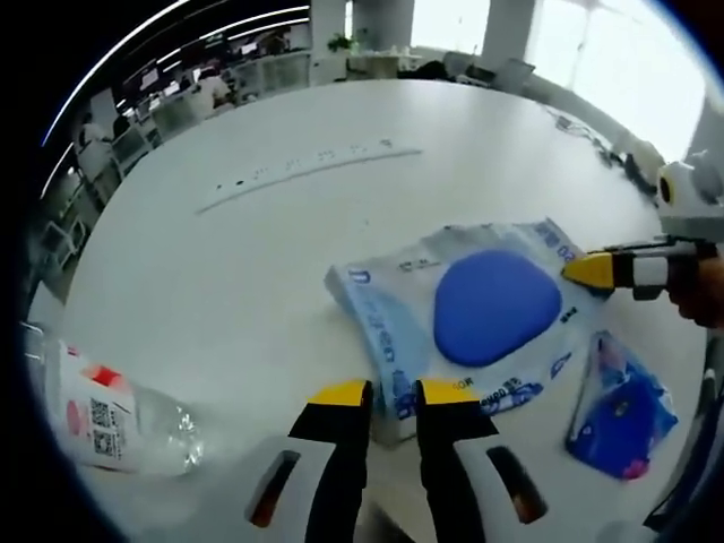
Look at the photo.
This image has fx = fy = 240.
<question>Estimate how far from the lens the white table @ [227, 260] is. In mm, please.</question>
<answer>176</answer>
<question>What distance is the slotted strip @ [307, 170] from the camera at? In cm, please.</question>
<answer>25.1</answer>
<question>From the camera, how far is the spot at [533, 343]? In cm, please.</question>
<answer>13.9</answer>
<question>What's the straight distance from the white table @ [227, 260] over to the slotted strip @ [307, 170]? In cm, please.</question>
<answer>14.2</answer>
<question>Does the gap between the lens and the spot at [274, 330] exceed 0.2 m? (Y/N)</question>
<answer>N</answer>
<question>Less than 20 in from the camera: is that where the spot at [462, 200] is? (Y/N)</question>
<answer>Y</answer>
